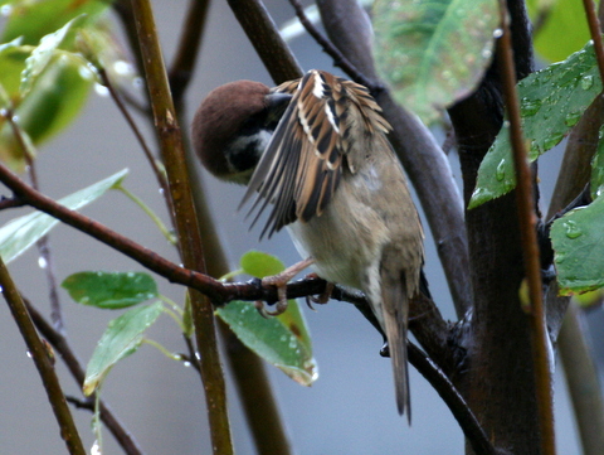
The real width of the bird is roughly 5.1cm.
